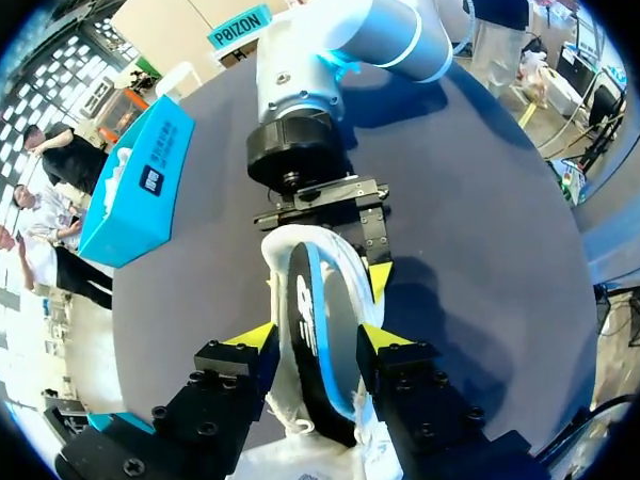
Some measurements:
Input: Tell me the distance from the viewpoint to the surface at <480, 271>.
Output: 19.0 cm.
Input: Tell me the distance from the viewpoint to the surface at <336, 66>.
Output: 21.7 cm.
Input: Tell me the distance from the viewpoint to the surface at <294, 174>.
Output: 16.2 cm.
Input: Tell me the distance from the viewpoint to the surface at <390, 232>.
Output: 23.8 cm.
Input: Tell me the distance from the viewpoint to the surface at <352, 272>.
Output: 14.6 cm.
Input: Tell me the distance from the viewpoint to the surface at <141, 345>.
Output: 31.9 cm.
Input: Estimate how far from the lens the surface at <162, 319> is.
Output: 31.4 cm.
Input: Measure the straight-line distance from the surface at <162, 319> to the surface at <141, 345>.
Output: 11.6 cm.
